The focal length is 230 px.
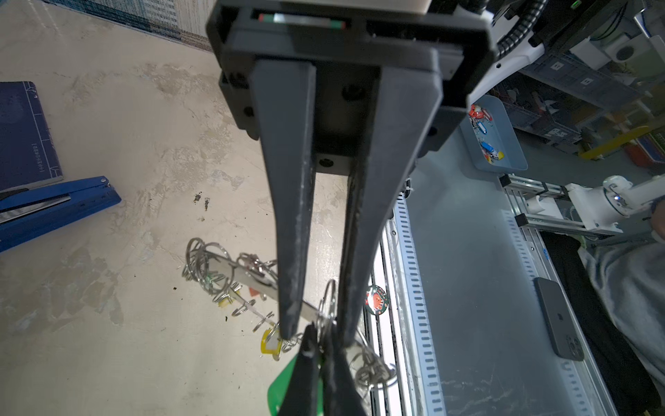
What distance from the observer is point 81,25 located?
0.478 metres

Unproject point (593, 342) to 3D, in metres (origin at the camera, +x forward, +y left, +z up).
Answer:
(0.606, -0.713, -0.343)

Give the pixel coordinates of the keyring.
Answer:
(201, 267)

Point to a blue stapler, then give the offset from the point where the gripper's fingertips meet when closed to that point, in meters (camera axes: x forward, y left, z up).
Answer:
(54,209), offset (0.217, 0.353, 0.040)

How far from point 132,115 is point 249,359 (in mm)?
450

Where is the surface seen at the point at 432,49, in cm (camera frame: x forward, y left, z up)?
(7.8, -3.8, 4.7)

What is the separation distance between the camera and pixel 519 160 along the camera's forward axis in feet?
2.395

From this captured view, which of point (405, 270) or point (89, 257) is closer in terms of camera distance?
point (89, 257)

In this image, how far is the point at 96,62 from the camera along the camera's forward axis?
1.489ft

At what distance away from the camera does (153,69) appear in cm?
48.9

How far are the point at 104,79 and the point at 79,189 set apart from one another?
24.1 cm

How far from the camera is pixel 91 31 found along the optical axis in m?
0.480

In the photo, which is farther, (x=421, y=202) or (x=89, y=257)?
(x=421, y=202)

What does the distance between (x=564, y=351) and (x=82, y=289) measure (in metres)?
0.920

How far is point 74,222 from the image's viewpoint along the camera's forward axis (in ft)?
1.110

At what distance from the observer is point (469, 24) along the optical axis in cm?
8.0

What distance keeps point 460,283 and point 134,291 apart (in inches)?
23.86

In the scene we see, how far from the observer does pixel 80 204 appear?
0.330 meters

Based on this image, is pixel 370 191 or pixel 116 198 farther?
pixel 116 198
